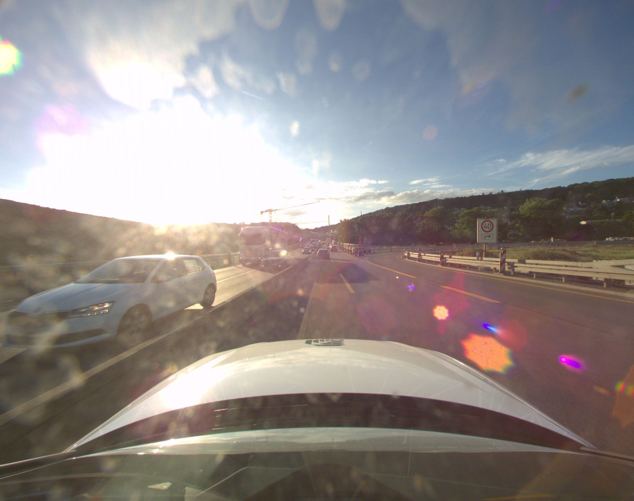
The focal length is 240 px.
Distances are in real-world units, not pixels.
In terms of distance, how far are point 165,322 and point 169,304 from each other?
14.0 inches

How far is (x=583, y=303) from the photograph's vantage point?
6.44 meters

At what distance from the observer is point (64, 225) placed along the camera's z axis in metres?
18.0

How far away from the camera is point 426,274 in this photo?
1392cm

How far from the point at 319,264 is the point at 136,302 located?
18727 mm

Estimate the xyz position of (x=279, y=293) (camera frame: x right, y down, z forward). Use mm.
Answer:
(-1473, 1547, 8335)

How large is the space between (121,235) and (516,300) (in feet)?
95.8

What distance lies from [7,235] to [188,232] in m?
24.9

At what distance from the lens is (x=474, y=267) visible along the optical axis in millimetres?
16799

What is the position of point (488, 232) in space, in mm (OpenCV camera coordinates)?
(10687, -1045, 15141)

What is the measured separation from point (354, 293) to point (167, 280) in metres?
5.55

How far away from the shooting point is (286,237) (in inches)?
1484

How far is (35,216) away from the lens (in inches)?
658

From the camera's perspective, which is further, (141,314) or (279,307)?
(279,307)

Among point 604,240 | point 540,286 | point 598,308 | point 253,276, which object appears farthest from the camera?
point 604,240

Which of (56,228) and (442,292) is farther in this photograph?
(56,228)

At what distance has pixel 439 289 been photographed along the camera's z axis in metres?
8.79

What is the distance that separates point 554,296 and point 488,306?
3.10m

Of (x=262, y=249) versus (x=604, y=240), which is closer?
(x=262, y=249)

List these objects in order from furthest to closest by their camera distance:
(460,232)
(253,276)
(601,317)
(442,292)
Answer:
(460,232)
(253,276)
(442,292)
(601,317)

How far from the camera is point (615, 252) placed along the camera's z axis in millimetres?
48003

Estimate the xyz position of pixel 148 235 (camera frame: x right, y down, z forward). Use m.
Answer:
(-19.43, -1.49, 26.64)

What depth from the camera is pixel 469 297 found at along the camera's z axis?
23.9 ft
